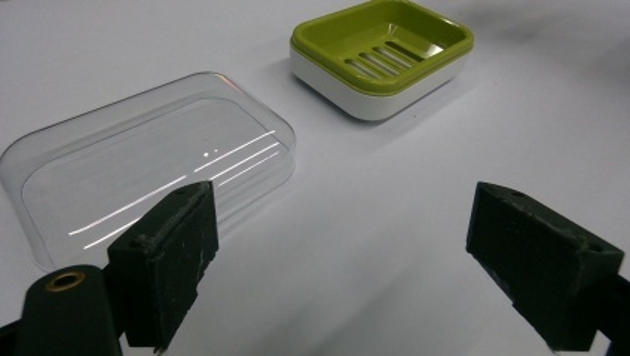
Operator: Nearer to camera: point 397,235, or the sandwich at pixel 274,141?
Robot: I can't find the sandwich in this picture.
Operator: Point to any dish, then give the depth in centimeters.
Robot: 382,55, 27.5 centimeters
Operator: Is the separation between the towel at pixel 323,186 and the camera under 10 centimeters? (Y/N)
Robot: I don't see the towel anywhere in the frame.
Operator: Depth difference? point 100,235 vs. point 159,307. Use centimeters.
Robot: Depth difference is 9.8 centimeters.
